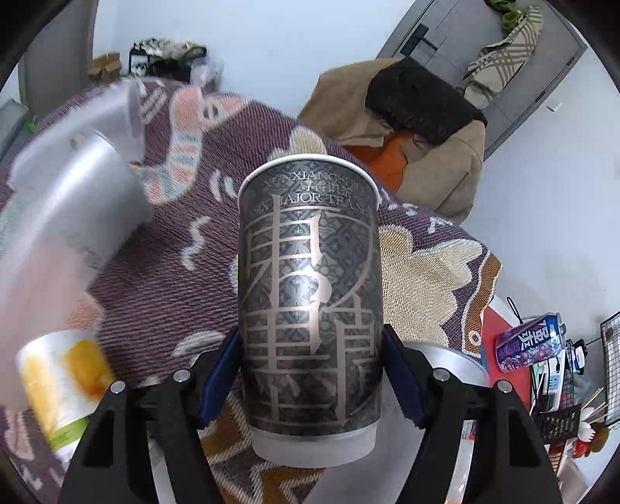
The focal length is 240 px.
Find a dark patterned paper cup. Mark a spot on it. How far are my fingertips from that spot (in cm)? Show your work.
Where the fingertips would meet: at (311, 331), depth ≈ 12.9 cm
Dark patterned paper cup: at (310, 301), depth ≈ 8.8 cm
Ahead = object depth − fingertip depth = 8.8 − 12.9 = -4.1 cm
Right of the fingertips ≈ -0.1 cm
Down from the fingertips ≈ -2.3 cm
Total distance = √(ahead² + right² + down²) = √((-4.1)² + (-0.1)² + (-2.3)²) = 4.7 cm
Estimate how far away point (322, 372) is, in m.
0.081
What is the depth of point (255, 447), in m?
0.086
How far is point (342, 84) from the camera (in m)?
0.566
